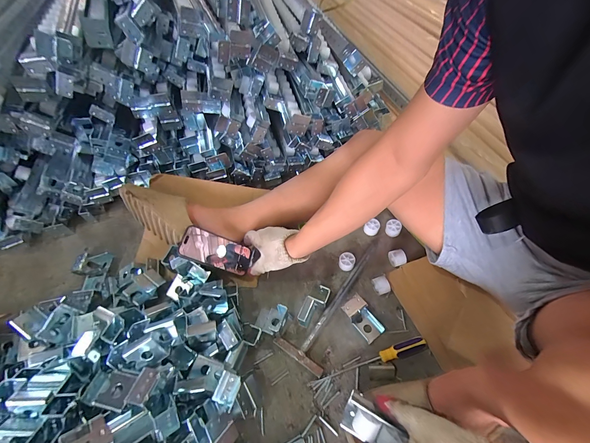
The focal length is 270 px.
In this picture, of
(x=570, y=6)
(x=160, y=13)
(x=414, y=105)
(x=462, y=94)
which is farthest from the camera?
(x=160, y=13)

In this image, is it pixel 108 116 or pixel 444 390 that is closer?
pixel 444 390

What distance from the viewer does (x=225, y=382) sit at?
0.42 m

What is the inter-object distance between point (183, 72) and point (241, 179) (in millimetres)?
314

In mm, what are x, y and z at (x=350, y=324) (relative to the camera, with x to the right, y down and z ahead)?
(109, 204, 525)

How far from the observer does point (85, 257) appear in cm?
63.5

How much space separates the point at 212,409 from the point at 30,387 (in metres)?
0.27

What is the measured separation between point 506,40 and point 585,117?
3.54 inches

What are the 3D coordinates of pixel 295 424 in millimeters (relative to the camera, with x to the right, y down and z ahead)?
(1, 340, 445)

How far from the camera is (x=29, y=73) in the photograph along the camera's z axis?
1.743 feet

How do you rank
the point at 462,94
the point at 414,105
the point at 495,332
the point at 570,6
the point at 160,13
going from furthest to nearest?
1. the point at 160,13
2. the point at 495,332
3. the point at 414,105
4. the point at 462,94
5. the point at 570,6

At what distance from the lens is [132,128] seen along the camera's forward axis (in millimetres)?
718

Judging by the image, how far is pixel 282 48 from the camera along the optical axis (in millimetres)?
607

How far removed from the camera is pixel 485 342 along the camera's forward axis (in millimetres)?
463

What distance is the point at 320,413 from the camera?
0.45 m

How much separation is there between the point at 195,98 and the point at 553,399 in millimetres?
766

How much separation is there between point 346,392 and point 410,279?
256 mm

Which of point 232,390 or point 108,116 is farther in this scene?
point 108,116

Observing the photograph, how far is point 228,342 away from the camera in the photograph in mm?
469

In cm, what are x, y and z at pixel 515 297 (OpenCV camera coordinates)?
(33.2, 11.4, 40.1)

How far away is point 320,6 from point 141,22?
1115 millimetres

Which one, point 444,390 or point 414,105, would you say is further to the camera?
point 444,390

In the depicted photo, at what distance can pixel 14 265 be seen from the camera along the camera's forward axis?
674 mm
